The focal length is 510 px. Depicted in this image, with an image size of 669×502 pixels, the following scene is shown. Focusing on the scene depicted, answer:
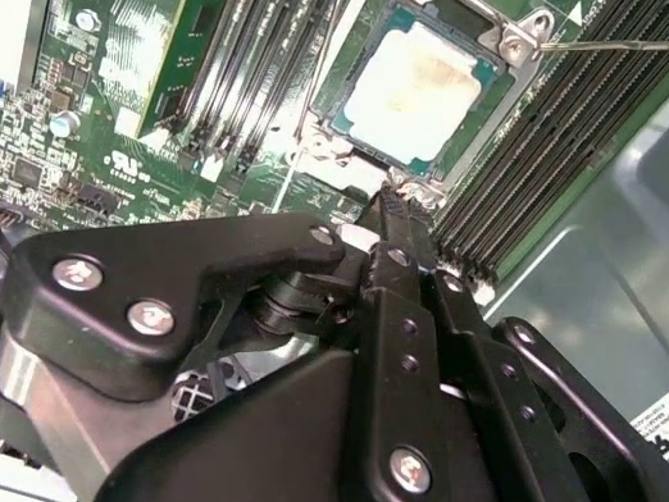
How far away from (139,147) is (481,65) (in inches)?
5.74

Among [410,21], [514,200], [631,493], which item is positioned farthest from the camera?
[514,200]

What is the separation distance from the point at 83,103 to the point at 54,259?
0.551 feet

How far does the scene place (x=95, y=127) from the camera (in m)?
0.218

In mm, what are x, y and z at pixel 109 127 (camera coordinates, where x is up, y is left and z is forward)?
(52, 95, 218)

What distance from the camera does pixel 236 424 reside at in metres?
0.065

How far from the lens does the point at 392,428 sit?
67 millimetres

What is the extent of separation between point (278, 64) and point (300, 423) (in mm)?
161

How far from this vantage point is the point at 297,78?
201 mm

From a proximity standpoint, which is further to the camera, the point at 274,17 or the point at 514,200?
the point at 514,200

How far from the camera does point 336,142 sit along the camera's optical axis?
21.1 centimetres

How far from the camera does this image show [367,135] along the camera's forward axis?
0.675 feet

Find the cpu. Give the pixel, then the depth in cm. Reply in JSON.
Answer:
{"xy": [418, 82], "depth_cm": 19.2}

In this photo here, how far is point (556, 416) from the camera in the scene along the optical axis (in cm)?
10.2

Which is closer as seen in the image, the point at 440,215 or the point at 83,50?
the point at 83,50

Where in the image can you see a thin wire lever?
(615, 44)

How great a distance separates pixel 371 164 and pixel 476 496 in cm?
16.1

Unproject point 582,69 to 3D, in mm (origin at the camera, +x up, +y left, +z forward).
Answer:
(71, -97, 193)

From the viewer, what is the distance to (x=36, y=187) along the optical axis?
0.236 m
